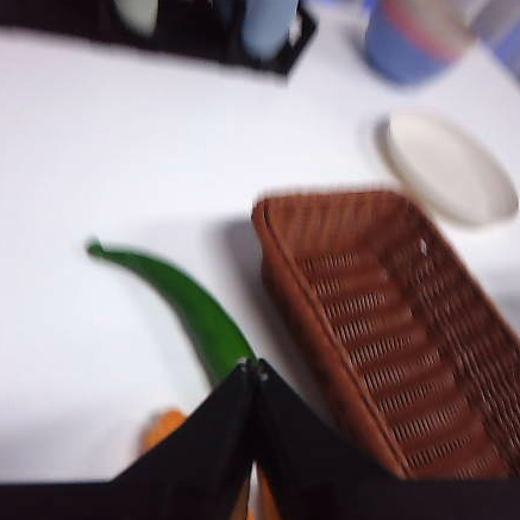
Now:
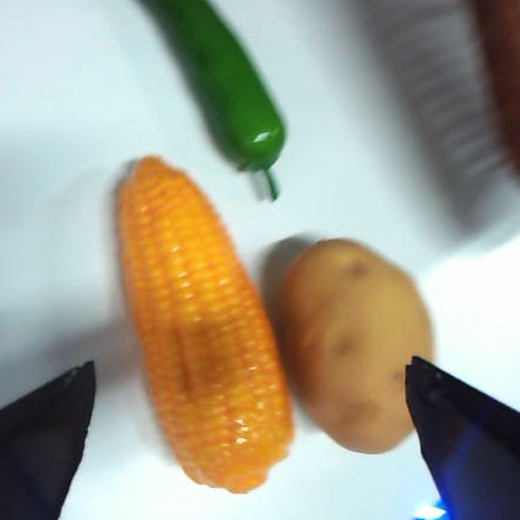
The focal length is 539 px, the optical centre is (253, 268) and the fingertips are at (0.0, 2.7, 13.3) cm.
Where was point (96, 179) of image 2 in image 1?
[127, 426]
